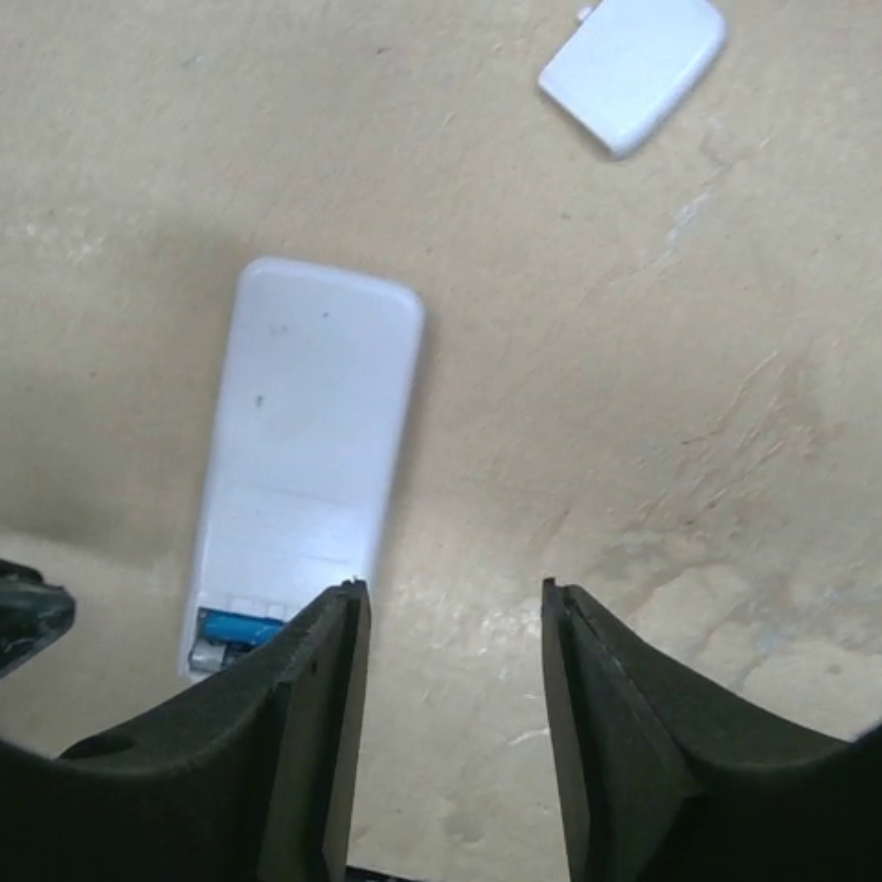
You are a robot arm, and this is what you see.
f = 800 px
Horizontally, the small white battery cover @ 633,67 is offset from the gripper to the right.
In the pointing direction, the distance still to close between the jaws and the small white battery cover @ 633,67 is 157 millimetres.
